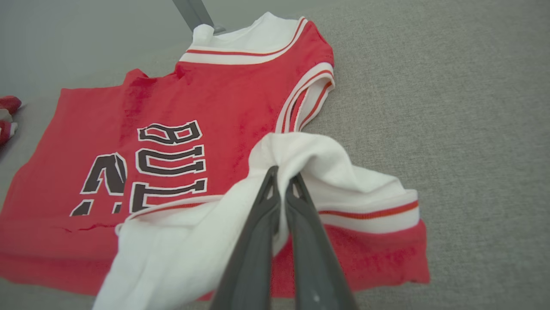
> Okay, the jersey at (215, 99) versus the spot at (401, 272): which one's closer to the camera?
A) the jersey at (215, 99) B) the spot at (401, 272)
B
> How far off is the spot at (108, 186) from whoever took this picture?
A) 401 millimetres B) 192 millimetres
B
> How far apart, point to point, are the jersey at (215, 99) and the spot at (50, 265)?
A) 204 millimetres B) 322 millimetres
A
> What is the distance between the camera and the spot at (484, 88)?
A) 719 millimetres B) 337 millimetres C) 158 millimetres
C
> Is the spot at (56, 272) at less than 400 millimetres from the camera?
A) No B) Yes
B
